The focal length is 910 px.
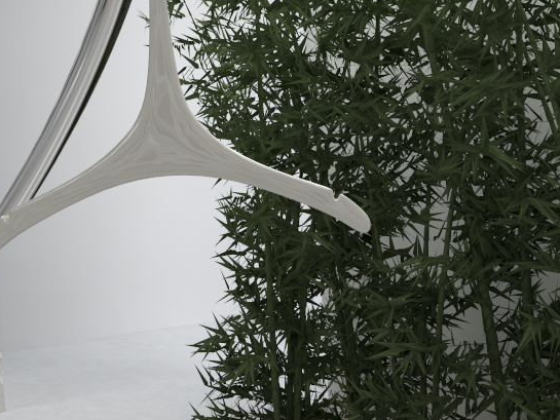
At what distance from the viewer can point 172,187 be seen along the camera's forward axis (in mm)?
8609

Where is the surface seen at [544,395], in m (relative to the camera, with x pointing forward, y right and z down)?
(2.77, 0.78, 0.55)

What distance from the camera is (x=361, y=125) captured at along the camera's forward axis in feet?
12.0

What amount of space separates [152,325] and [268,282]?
17.1ft

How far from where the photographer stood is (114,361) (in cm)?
711

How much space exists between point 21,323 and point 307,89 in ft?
17.0

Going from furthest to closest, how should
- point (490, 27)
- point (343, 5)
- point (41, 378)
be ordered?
point (41, 378) > point (343, 5) > point (490, 27)

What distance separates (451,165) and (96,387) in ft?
13.5

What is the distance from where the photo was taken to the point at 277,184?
0.95 meters

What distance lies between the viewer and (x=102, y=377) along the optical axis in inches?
259

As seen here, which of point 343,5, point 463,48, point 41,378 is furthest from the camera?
point 41,378

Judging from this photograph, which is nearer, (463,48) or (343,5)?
(463,48)

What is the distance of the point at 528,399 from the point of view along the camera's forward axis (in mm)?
2882

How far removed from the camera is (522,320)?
10.5 ft

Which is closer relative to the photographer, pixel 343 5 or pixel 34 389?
pixel 343 5

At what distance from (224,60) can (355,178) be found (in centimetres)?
128

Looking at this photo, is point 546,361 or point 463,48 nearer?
point 463,48

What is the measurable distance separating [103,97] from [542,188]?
5.97 metres

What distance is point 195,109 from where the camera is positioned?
28.6ft

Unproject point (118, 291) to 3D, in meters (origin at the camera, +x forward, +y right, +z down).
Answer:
(8.39, -1.48, 0.74)

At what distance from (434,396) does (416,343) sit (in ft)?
0.62

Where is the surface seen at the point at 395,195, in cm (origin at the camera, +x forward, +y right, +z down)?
(331, 42, -5)

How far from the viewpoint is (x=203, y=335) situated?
8.06 meters
